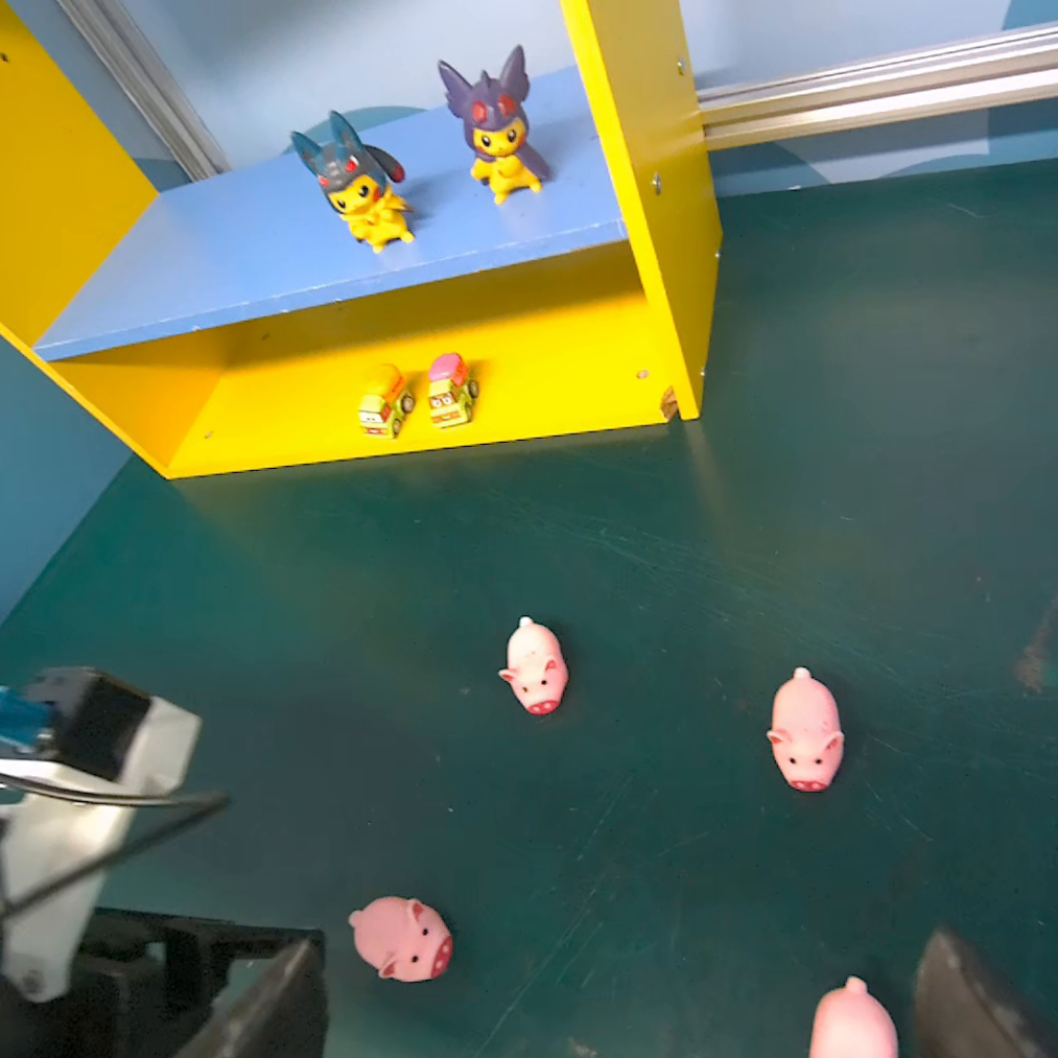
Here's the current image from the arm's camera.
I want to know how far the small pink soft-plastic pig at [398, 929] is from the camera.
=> roughly 34.0cm
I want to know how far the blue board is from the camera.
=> roughly 52.6cm
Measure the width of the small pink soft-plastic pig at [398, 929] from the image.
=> roughly 4.5cm
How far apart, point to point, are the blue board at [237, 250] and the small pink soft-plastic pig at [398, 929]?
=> roughly 46.6cm
